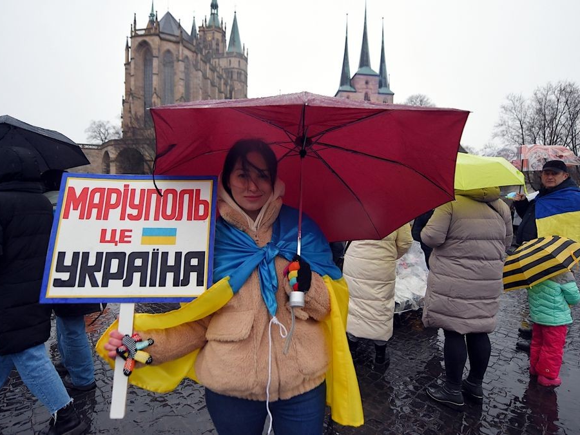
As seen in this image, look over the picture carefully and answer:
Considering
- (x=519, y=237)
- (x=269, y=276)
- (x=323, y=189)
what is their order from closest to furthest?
(x=269, y=276)
(x=323, y=189)
(x=519, y=237)

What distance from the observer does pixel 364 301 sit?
402 centimetres

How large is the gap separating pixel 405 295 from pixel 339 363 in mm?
3959

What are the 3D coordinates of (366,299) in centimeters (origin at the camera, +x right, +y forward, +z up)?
(82, 402, -88)

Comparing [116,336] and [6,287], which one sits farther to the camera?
[6,287]

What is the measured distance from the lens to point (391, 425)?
9.88ft

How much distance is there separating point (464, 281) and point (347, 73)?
6441 cm

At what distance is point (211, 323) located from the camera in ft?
5.19

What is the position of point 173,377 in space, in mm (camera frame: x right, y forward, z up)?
(-516, 1645, -703)

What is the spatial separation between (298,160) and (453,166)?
27.8 inches

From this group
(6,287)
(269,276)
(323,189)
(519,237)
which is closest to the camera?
(269,276)

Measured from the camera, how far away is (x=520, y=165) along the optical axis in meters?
4.87

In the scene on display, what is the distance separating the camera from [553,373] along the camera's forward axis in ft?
11.9

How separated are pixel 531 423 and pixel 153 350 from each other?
319 cm

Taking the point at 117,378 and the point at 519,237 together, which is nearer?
the point at 117,378

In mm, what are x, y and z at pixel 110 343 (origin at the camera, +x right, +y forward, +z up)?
(-674, 1399, -471)

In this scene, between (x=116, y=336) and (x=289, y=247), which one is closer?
(x=116, y=336)

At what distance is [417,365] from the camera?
13.3ft

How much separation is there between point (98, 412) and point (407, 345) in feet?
11.0

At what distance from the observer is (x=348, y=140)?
1607mm

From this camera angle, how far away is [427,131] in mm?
1460

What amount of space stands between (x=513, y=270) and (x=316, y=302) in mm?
2840

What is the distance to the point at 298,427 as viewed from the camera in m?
1.65
